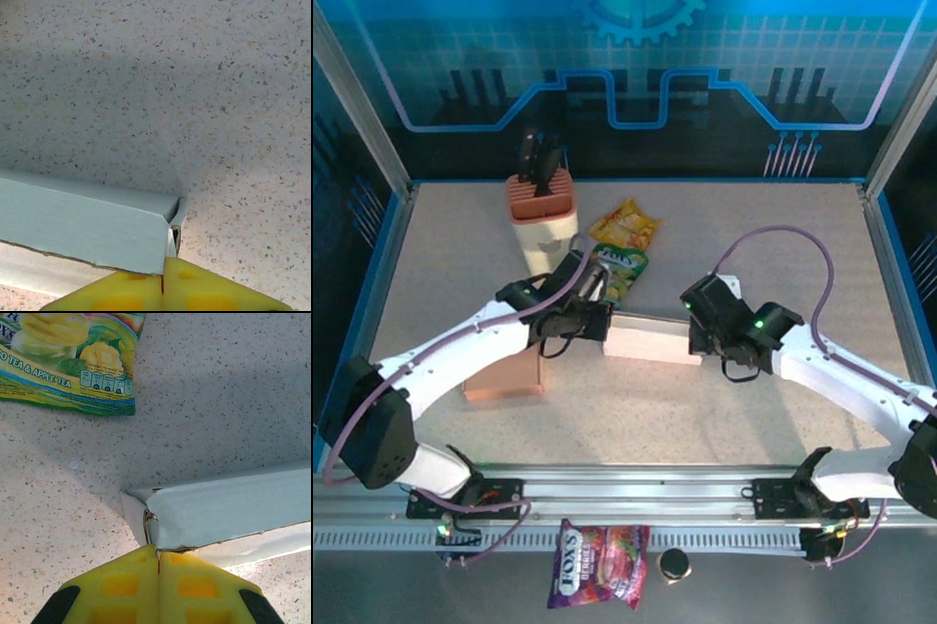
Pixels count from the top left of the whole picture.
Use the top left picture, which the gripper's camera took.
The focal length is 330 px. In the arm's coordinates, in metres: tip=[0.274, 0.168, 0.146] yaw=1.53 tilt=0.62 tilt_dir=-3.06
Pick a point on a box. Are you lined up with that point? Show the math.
Box: pixel (32, 215)
Where the gripper would land, going straight down: (180, 236)
Error right in the image ~ -0.040 m
Error up in the image ~ 0.017 m
Image right, in the arm's axes = (cos(yaw), sin(yaw)) = (cos(1.53), sin(1.53)) = (0.041, 0.999)
Image up, in the arm's axes = (-sin(yaw), cos(yaw)) = (-0.999, 0.041)
Move = error right * image right + error up * image up = -0.040 * (0.041, 0.999) + 0.017 * (-0.999, 0.041) = (-0.019, -0.039) m
Goal = tip + move = (0.274, 0.168) + (-0.019, -0.039) = (0.255, 0.129) m
Length of the move = sqrt((-0.019)**2 + (-0.039)**2) = 0.043 m
Lined up (within 0.02 m)? 0.043 >= 0.02, so no
